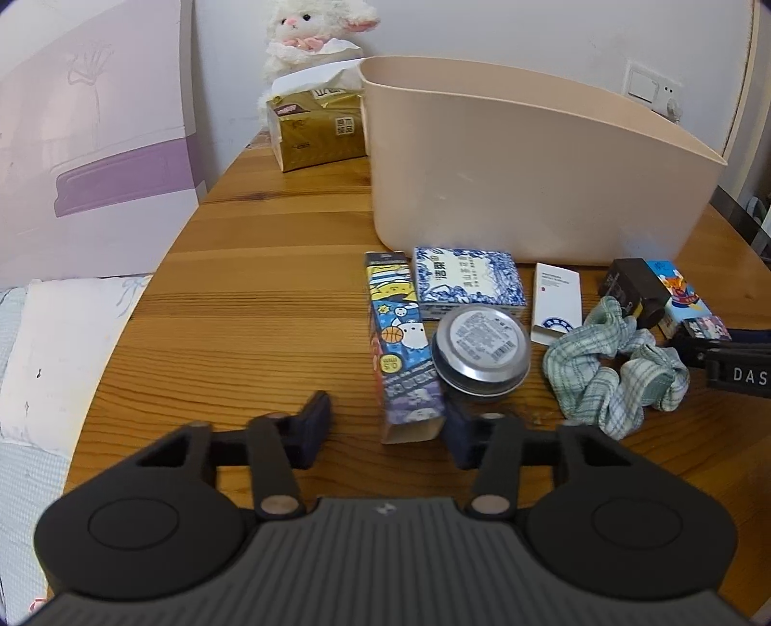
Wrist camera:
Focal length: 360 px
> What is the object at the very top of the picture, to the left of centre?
A white plush toy
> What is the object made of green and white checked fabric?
A scrunchie-like bundle of cloth
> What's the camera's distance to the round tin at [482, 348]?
0.167 m
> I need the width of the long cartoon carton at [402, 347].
0.024 m
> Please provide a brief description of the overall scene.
A robot gripper faces a wooden table that holds a number of household items, including several small boxes, a metal tin, a piece of checked fabric and a large bin. A tissue pack and a plush toy are visible towards the back, against a pale wall.
